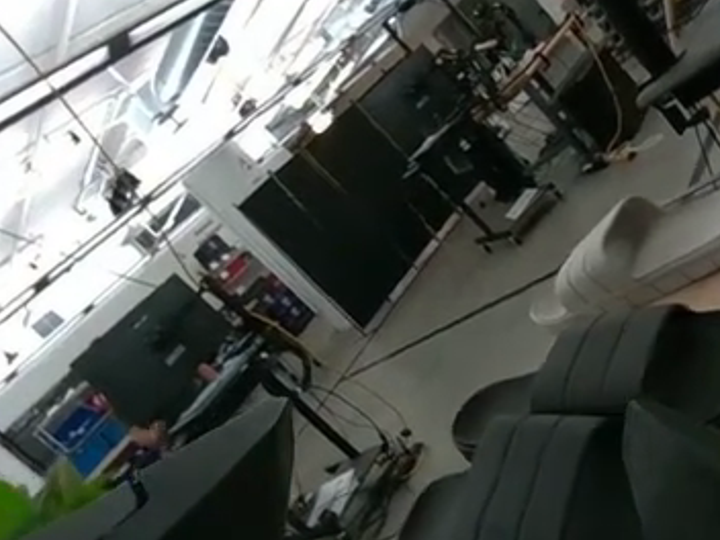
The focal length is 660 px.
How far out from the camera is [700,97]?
1.02 m

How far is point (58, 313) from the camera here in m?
4.64

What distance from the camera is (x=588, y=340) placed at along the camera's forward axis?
0.42 metres

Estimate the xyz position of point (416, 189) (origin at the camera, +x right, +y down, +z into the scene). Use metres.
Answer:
(0.449, -0.629, 5.242)

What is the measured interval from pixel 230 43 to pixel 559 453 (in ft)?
16.57

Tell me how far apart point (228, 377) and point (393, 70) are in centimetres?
275.3

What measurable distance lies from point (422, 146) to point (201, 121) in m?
1.65

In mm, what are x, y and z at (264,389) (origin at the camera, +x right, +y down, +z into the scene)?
(-481, 613, 3386)

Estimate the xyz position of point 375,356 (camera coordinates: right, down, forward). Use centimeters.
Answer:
(12.6, 68.6, 518.5)

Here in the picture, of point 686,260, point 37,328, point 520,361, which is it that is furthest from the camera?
point 37,328

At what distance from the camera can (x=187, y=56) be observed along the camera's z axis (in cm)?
496.0

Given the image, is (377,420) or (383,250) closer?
(377,420)

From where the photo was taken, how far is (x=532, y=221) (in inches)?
189.01

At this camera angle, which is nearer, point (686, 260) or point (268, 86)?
point (686, 260)

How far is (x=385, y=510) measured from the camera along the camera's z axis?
312.4 cm

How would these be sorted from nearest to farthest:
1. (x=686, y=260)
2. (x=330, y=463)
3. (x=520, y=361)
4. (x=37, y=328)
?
(x=686, y=260) → (x=520, y=361) → (x=330, y=463) → (x=37, y=328)

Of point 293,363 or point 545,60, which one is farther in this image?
point 545,60

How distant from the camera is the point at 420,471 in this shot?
3.11 meters

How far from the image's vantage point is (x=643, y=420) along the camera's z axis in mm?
95

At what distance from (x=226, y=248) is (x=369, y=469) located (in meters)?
2.40

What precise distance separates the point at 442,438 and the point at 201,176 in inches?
114.21

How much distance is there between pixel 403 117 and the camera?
498.1cm

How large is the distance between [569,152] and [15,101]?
364.5 centimetres
